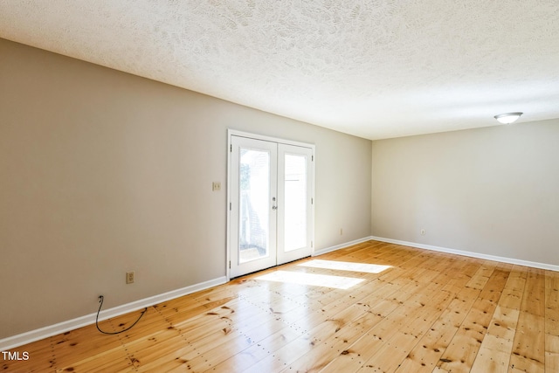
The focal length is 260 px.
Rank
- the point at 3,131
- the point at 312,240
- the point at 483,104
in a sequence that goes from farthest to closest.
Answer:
1. the point at 312,240
2. the point at 483,104
3. the point at 3,131

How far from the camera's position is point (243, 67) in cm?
254

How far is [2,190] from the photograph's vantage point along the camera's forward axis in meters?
2.12

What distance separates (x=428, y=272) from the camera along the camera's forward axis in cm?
406

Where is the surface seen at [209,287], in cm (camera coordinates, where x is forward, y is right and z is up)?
(338, -93, -133)

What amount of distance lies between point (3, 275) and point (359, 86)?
3821 mm

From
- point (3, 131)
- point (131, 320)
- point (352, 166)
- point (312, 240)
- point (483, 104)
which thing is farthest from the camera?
point (352, 166)

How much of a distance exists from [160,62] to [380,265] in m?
4.33

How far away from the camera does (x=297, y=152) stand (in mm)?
4543

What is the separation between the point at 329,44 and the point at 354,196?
4272 mm

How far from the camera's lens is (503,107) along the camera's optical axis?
3.66 m

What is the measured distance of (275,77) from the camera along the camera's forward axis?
276cm

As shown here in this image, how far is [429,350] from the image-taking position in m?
2.14

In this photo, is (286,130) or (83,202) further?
(286,130)

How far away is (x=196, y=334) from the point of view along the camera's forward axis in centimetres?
236

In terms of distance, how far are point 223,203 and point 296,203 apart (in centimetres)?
150

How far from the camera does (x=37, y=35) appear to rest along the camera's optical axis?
2045 millimetres

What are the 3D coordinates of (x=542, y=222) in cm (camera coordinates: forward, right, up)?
(434, 445, -60)

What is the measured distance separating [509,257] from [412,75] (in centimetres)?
417

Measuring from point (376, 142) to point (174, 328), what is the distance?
227 inches

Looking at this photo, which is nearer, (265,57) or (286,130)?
(265,57)

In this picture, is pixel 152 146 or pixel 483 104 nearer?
pixel 152 146

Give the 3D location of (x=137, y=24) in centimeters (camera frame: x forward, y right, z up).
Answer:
(187, -103, 118)
